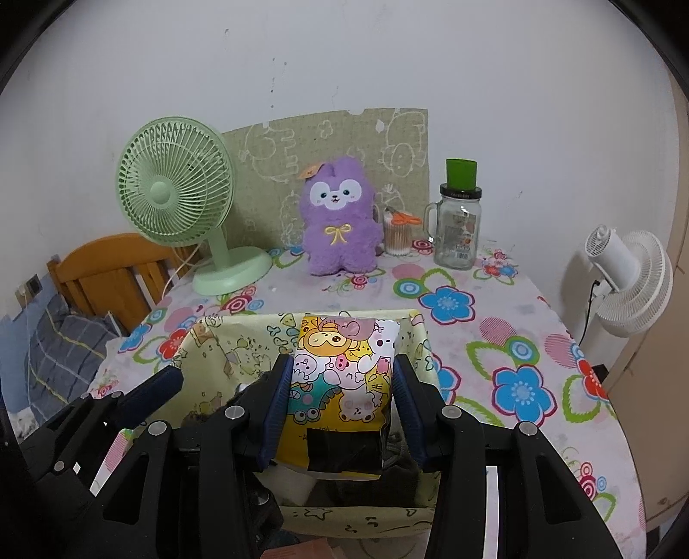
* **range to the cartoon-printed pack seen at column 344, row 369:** 11.1 cm
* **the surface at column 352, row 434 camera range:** 9.3 cm
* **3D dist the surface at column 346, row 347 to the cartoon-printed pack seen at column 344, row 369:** 1.1 cm
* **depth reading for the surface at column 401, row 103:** 40.3 cm
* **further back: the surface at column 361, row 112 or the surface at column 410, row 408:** the surface at column 361, row 112
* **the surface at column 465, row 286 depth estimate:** 38.9 cm
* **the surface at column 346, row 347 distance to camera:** 11.8 cm
